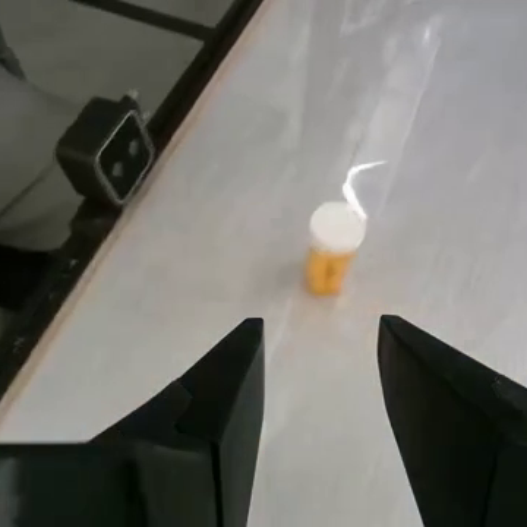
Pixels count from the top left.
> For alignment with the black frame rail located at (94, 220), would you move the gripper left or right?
Left
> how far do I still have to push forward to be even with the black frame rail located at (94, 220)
17.2 cm
